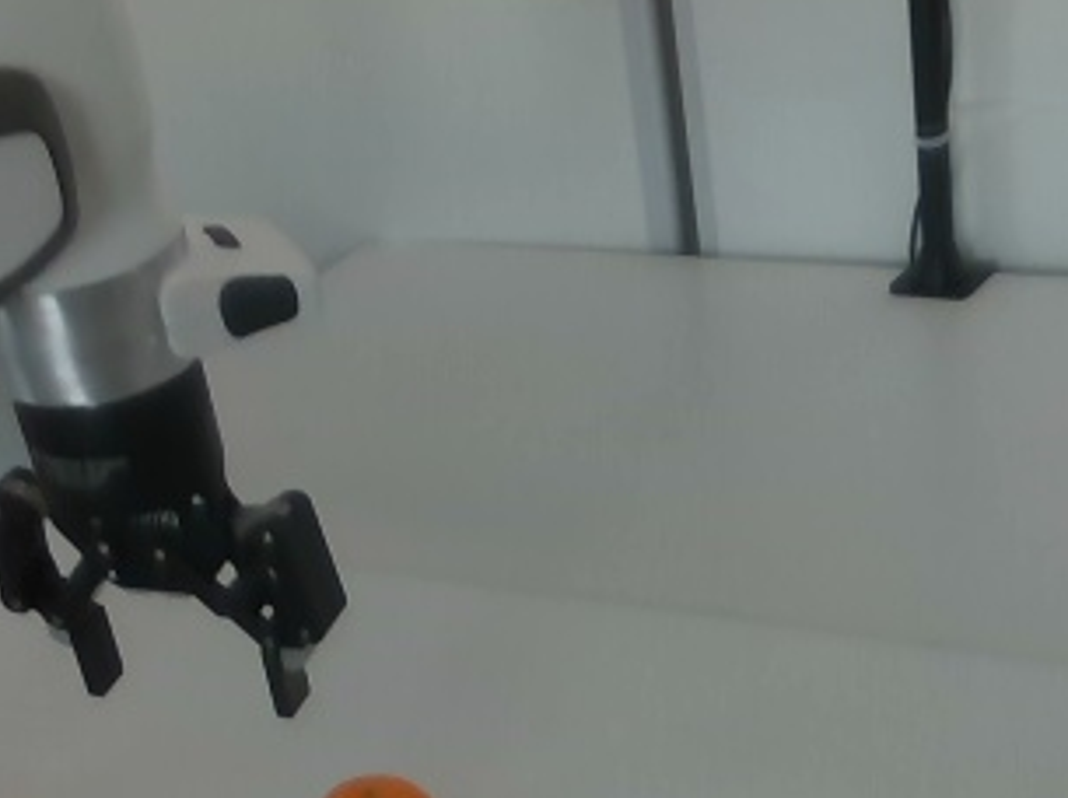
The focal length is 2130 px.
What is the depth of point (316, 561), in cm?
87.9
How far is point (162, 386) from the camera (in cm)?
83.2
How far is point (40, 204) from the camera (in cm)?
71.9
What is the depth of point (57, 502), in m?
0.847
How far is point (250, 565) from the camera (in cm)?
89.5
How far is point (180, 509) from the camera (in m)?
0.861
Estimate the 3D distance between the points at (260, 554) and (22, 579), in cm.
12.1
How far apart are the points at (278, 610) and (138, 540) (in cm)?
6.4
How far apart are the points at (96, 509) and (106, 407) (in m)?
0.042
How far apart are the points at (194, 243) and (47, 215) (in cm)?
9.8
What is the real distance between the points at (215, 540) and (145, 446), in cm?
5.6
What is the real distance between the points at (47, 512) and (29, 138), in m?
0.218
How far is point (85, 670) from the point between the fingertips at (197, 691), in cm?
5.0
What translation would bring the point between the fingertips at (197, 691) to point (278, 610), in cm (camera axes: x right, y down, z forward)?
4.3, -3.3, -4.5
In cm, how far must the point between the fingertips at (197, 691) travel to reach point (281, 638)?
7.2
